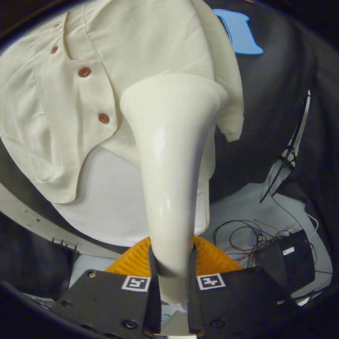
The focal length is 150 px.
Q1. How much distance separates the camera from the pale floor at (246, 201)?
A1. 107.7 cm.

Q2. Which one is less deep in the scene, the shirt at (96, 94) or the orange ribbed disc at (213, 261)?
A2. The orange ribbed disc.

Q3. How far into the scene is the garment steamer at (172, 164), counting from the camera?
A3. 9.9 cm.

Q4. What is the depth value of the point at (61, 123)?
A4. 16.1 cm.

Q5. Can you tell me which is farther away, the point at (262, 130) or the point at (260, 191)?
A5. The point at (260, 191).

